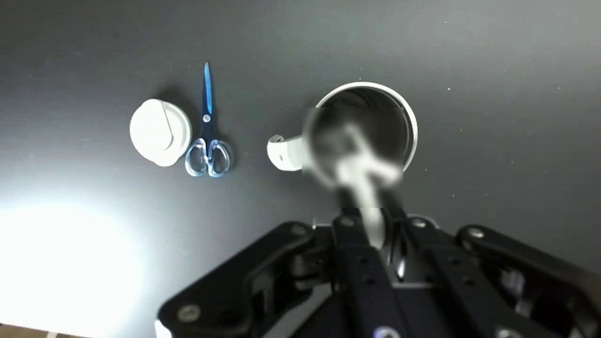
Need the farther of the spot at pixel (x=294, y=67) and the spot at pixel (x=420, y=258) from the camera.

the spot at pixel (x=294, y=67)

What's the camera's distance to the spot at pixel (x=75, y=211) in centimeters?

53.6 cm

Depth estimate for the spot at pixel (x=226, y=78), please. Measure in centimeters.

48.2 cm

How far from the camera would you say the spot at pixel (x=307, y=50) is in centimeters?

46.8 cm

What distance separates the spot at pixel (x=107, y=191) from the camera in centimeters?

52.6 cm

